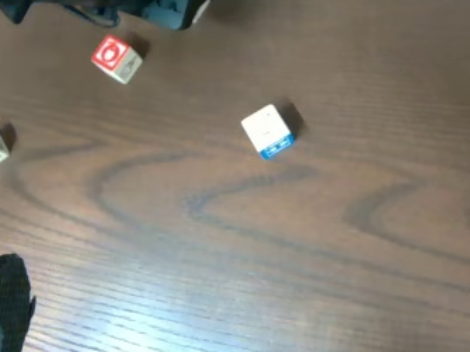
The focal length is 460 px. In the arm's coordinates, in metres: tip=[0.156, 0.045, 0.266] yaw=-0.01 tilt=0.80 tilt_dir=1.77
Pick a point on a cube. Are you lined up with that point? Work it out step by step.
Cube: pixel (115, 59)
Going straight down, the gripper lands at: (319, 287)
Error right in the picture ≈ -0.176 m
Error up in the picture ≈ 0.196 m
Picture right, in the arm's axes = (cos(yaw), sin(yaw)) = (cos(-0.01), sin(-0.01)) = (1.000, -0.010)
Picture up, in the arm's axes = (-sin(yaw), cos(yaw)) = (0.010, 1.000)
Move = error right * picture right + error up * picture up = -0.176 * (1.000, -0.010) + 0.196 * (0.010, 1.000) = (-0.174, 0.198) m
New position = tip + move = (0.156, 0.045) + (-0.174, 0.198) = (-0.018, 0.243) m
Distance to move = sqrt((-0.174)^2 + 0.198^2) = 0.264 m
Lined up (within 0.02 m)? 0.264 >= 0.02, so no
